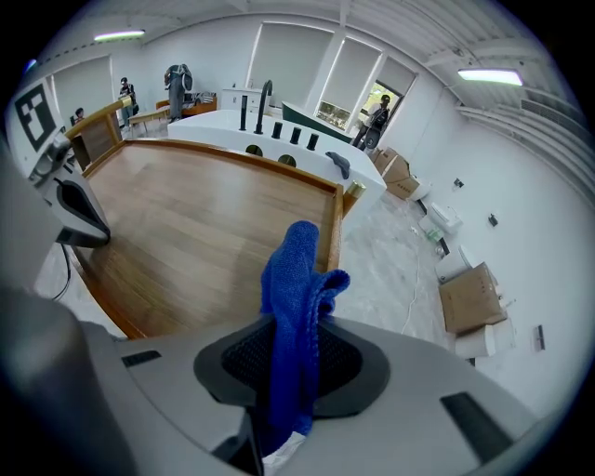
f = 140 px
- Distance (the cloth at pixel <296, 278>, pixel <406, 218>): 2541 mm
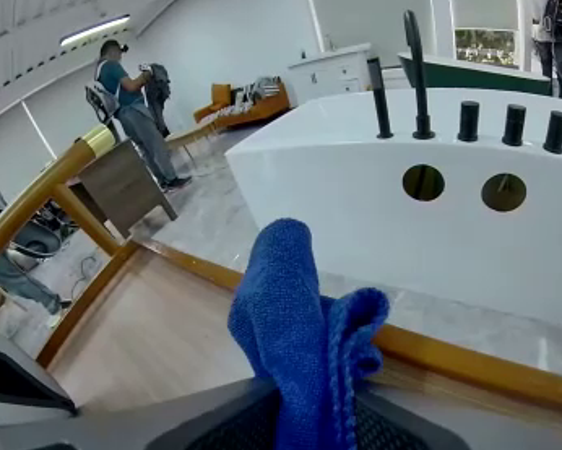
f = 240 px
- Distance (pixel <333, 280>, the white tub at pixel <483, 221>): 603 mm
